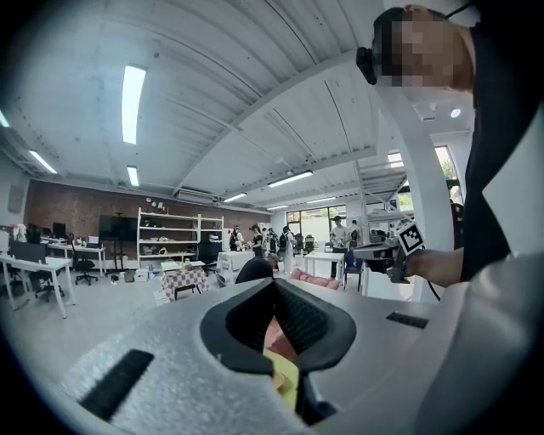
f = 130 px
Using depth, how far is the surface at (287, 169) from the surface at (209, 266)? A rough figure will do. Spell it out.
four hundred twenty-three centimetres
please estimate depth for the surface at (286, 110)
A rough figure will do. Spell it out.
one hundred forty-six centimetres
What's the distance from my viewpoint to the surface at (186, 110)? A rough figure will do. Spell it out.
one hundred twenty-four centimetres
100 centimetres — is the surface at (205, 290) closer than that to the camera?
nope
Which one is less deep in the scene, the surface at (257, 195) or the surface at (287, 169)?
the surface at (287, 169)
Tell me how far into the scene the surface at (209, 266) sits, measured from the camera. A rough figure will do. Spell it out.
four hundred twenty-six centimetres
